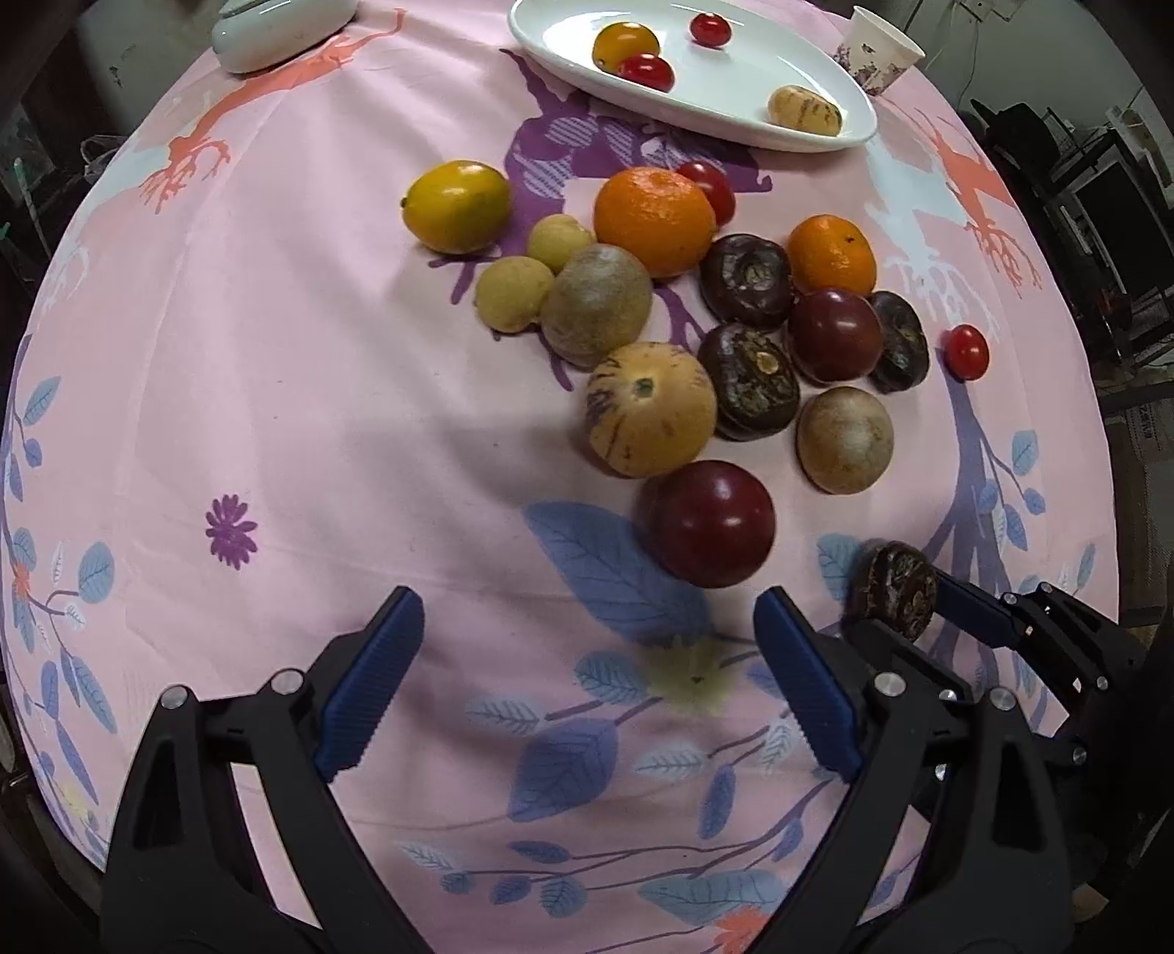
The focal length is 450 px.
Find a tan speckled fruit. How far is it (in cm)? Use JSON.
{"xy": [650, 395], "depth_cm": 12.7}
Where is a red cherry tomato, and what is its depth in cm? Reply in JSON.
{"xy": [968, 356], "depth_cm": 17.2}
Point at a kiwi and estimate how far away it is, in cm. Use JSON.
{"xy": [596, 306], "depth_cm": 13.1}
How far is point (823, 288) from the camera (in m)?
0.15
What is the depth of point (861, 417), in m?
0.14
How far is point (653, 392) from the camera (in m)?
0.13
